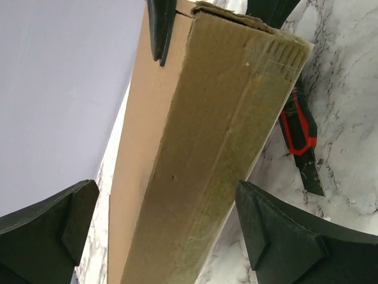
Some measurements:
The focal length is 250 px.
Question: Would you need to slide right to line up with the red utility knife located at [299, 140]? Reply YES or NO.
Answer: YES

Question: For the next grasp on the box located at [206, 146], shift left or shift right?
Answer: right

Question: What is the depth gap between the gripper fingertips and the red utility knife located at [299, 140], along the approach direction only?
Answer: 95 mm

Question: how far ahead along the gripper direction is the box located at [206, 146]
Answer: 9 mm

